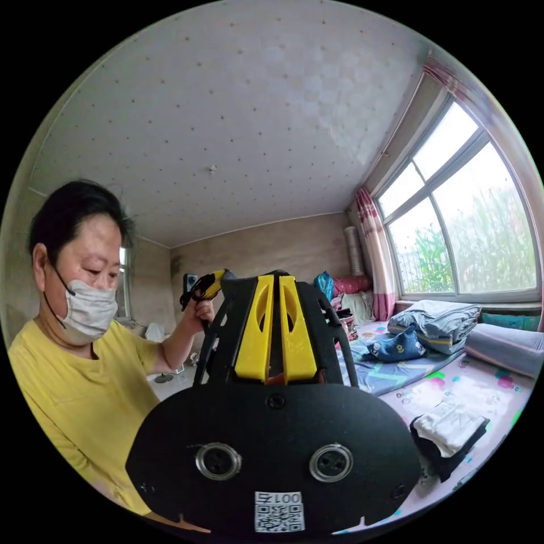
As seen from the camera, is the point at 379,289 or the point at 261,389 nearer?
the point at 261,389

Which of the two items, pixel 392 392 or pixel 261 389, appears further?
pixel 392 392

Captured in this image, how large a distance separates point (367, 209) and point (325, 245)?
1.302 meters

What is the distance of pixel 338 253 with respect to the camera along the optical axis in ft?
11.565

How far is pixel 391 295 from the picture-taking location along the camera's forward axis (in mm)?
2390

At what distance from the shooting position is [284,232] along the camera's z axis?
12.401 feet

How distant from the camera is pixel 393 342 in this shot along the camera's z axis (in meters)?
1.130

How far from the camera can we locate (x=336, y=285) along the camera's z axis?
3193 millimetres

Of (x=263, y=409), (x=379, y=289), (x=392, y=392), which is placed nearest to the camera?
(x=263, y=409)

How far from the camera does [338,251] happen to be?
11.590 feet

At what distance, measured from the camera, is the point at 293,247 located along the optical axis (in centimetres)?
369.7

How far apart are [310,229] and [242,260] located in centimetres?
181.6

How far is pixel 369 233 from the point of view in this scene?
2560mm

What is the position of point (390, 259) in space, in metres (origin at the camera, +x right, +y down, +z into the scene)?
(2.141, -0.326, 2.459)

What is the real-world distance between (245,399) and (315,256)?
371.3 centimetres

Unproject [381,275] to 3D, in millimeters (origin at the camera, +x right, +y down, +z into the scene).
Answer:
(1918, -33, 2451)

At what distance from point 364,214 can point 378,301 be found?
64.03 inches

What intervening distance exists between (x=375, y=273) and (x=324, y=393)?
3.092 metres

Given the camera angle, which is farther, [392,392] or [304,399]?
[392,392]

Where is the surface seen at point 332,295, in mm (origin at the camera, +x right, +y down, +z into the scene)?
(1175, 371, 3057)

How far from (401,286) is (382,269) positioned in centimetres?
52.3

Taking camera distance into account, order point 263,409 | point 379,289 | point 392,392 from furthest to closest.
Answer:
1. point 379,289
2. point 392,392
3. point 263,409

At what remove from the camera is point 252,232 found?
3895 millimetres
